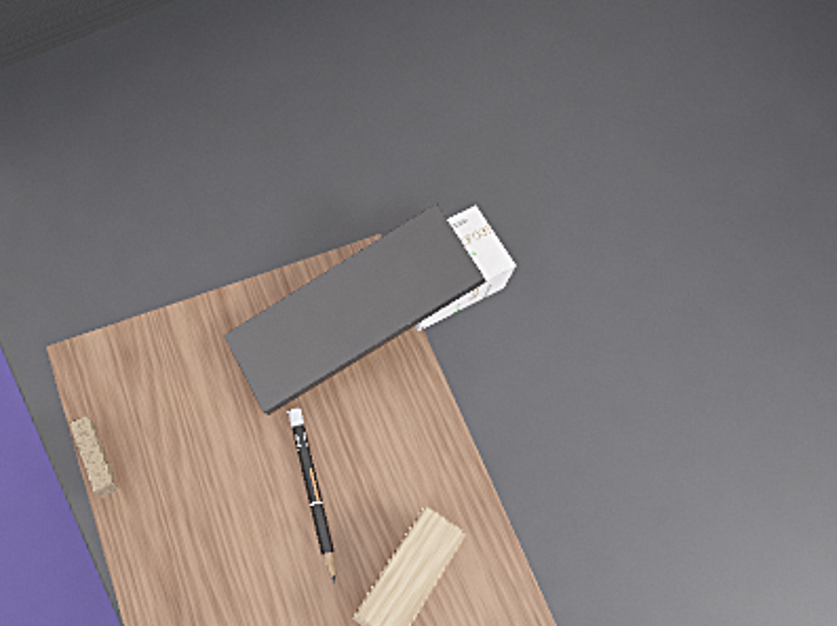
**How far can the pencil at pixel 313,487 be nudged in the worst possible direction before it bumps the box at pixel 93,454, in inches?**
5.1

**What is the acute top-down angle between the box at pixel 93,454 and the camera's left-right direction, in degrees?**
62

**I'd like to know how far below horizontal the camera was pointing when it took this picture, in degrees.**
68

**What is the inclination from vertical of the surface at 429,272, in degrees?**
72

